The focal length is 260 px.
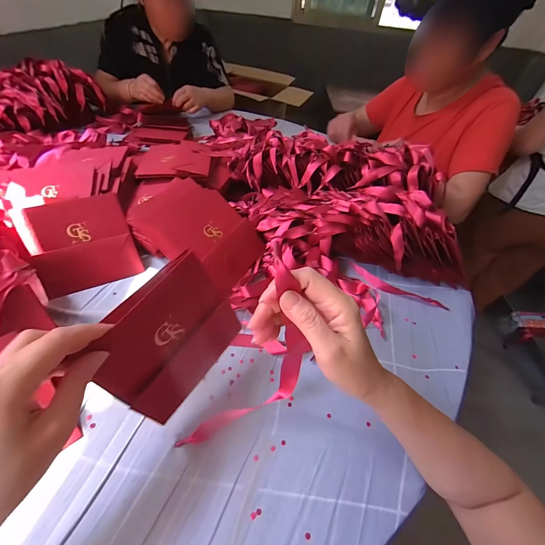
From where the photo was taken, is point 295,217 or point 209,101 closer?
point 295,217

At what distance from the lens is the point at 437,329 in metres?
0.426

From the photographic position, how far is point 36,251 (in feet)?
1.296

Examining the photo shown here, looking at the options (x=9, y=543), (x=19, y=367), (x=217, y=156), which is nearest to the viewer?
(x=19, y=367)

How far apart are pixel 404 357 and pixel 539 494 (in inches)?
61.82

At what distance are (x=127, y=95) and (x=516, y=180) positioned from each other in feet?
4.319

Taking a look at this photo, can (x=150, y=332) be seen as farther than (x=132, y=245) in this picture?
No

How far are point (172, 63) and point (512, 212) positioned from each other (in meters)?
1.358

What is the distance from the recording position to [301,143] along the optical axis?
0.583m

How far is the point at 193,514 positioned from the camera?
0.253 metres

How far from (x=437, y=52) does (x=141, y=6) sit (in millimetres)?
986

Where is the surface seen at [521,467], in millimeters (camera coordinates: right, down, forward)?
(1178, 921, 1230)

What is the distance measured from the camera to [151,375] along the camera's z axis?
25.4 centimetres

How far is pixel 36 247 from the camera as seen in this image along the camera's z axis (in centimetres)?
39.6

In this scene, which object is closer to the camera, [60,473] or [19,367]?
[19,367]

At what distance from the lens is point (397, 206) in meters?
0.458

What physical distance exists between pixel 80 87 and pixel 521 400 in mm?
2148

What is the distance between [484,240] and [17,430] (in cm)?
135.3

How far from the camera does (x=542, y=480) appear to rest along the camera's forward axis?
3.797ft

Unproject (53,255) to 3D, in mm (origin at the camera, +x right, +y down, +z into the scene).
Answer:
(-327, -26, 389)

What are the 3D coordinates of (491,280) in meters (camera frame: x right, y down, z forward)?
(0.994, 0.035, 1.184)

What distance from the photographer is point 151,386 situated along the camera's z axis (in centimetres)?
25.8

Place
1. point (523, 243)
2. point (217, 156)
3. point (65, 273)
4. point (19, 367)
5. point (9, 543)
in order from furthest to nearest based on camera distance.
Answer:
point (523, 243) → point (217, 156) → point (65, 273) → point (9, 543) → point (19, 367)
